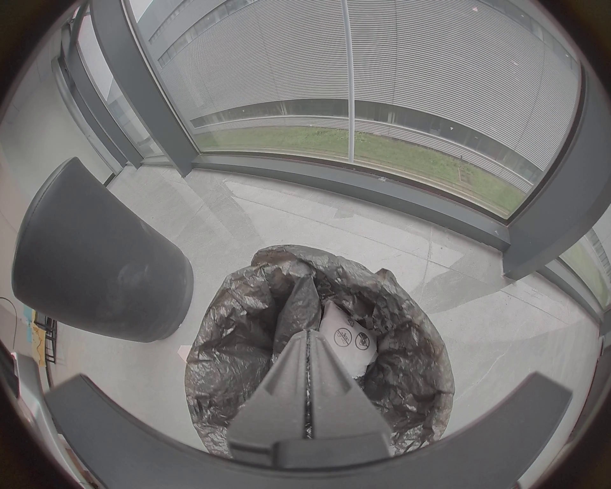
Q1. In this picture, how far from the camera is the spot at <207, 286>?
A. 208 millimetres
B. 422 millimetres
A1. B

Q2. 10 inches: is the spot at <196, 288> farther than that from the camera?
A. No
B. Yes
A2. B

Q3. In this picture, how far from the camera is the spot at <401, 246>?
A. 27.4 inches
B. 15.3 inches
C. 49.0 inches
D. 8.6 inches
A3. B

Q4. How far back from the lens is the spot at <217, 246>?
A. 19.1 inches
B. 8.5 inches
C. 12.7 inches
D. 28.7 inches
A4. A

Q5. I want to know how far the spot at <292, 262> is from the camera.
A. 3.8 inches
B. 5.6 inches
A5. A

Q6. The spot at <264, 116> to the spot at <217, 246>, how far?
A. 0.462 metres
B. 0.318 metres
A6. A

